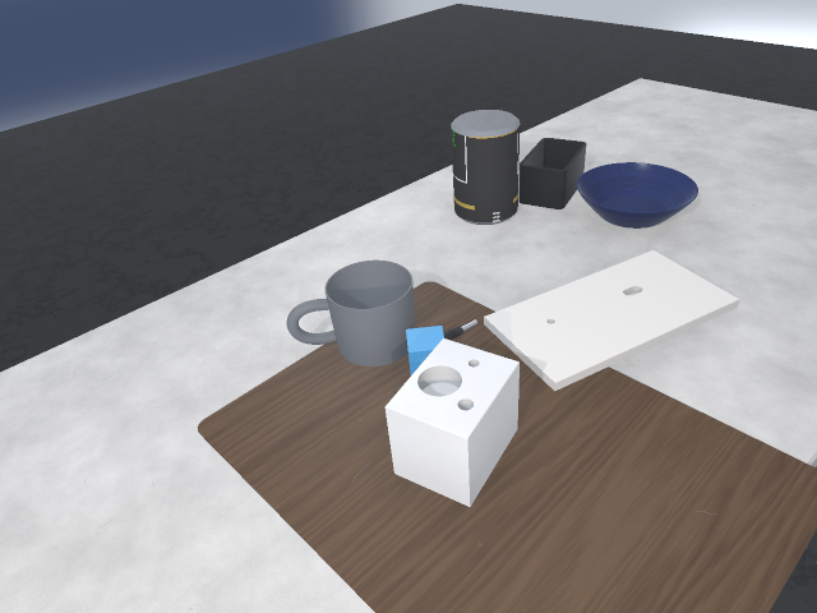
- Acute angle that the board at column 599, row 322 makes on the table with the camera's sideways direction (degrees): 27
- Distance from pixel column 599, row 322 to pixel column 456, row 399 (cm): 19.9
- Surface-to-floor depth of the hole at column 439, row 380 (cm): 1.5
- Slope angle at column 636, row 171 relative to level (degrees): 53
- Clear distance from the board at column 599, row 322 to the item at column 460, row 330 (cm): 0.6
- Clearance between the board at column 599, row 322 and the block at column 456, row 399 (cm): 5.0
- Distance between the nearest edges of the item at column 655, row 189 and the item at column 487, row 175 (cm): 6.4
